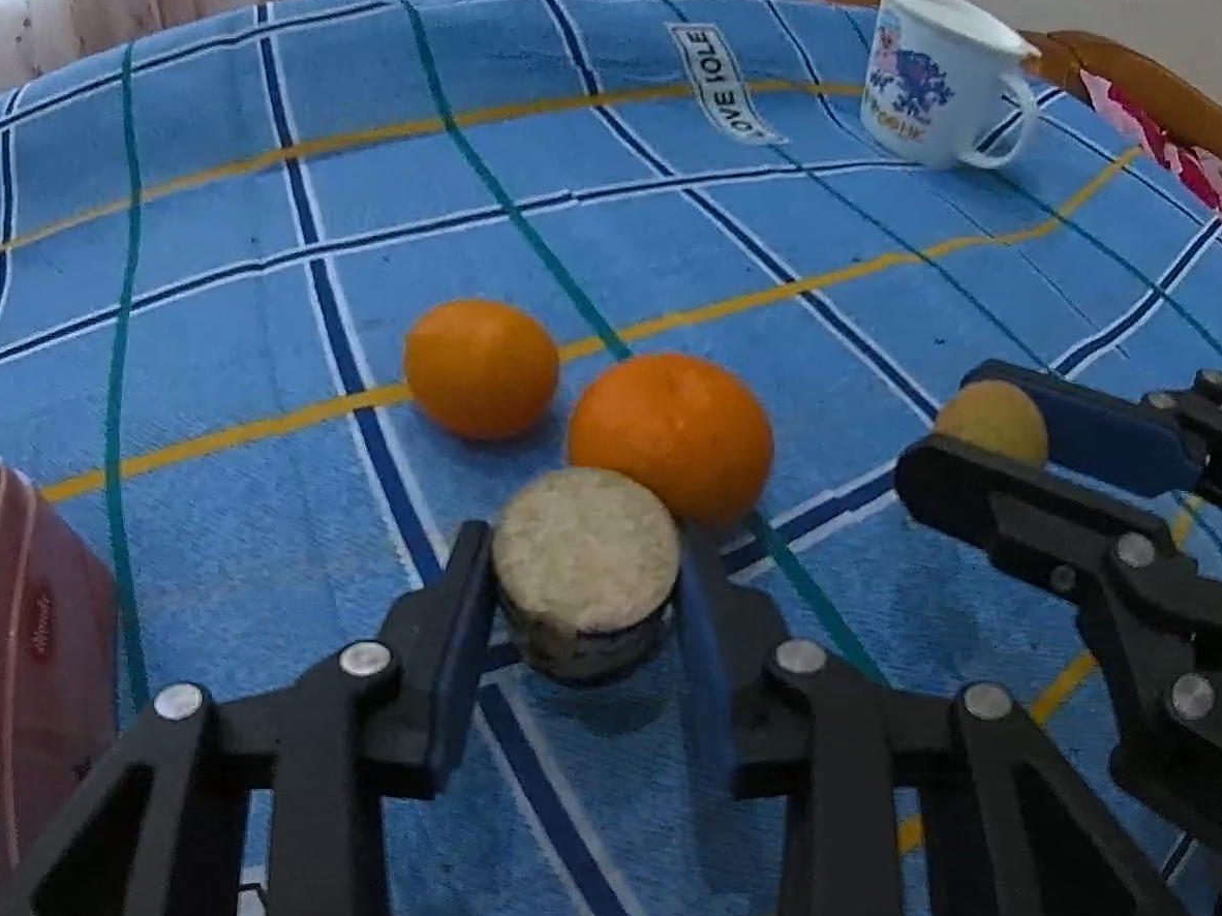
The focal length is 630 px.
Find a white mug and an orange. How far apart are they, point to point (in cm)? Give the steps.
White mug: at (942, 70), depth ≈ 27.7 cm
Orange: at (672, 421), depth ≈ 12.8 cm
Offset in the image plane ≈ 25.4 cm
Depth offset = 27.7 - 12.8 = 14.9 cm
Distance = √(offset in the image plane² + depth offset²) = √(25.4² + 14.9²) = 29.4 cm
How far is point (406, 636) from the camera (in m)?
0.08
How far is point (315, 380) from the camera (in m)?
0.17
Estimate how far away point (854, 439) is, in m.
0.17
